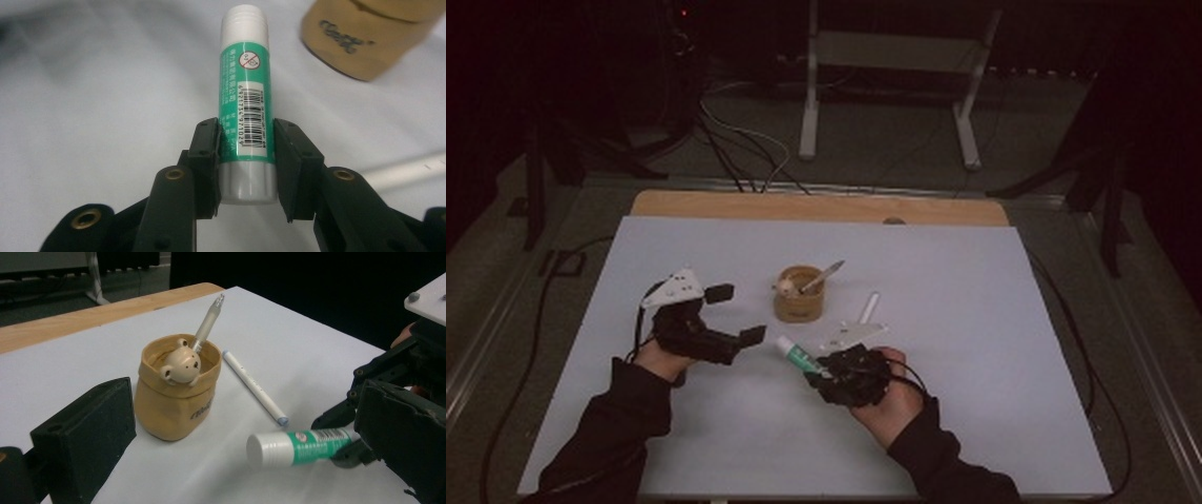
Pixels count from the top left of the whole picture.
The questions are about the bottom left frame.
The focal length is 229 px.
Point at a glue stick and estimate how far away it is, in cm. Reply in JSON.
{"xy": [298, 444], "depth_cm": 16.4}
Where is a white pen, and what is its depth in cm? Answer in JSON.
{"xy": [255, 388], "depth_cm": 30.0}
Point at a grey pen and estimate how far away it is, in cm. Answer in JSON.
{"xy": [209, 323], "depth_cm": 22.7}
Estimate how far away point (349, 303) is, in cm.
93.3
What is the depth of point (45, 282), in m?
1.715
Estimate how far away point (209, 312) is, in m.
0.228
